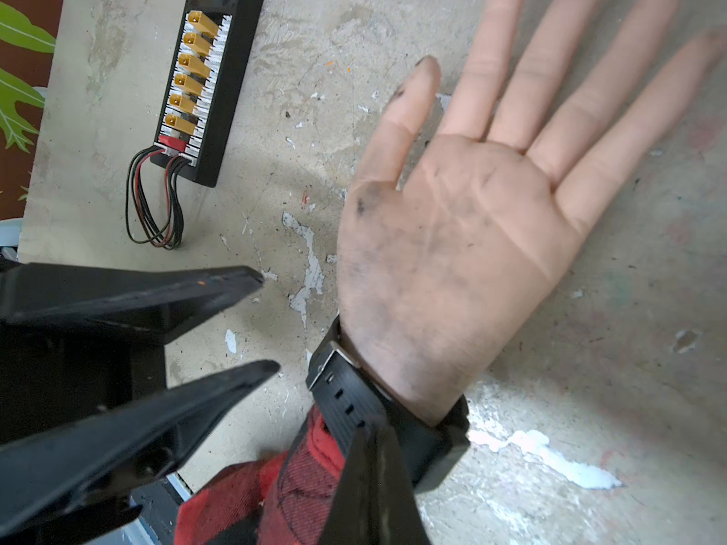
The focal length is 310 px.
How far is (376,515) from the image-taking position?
2.60 inches

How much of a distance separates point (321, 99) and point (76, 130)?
0.366 meters

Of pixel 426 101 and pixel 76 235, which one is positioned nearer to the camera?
pixel 426 101

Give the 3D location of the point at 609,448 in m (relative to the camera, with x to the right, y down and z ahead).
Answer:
(0.104, 0.069, 0.127)

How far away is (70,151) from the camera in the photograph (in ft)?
1.245

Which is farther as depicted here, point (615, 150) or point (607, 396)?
point (607, 396)

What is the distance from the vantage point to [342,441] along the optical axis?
0.114m

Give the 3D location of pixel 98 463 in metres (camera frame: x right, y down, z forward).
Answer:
(-0.079, 0.053, 0.093)

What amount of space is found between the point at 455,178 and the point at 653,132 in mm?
64

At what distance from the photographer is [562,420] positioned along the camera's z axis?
135 mm

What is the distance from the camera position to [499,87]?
0.400 ft

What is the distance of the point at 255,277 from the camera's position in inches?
4.91

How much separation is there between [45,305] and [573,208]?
0.601ft

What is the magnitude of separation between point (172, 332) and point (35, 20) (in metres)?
0.562

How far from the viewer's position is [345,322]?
124 mm

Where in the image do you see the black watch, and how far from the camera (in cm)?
(345, 392), 11.6 cm

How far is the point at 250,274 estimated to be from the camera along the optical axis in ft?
0.406

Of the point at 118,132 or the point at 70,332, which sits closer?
the point at 70,332
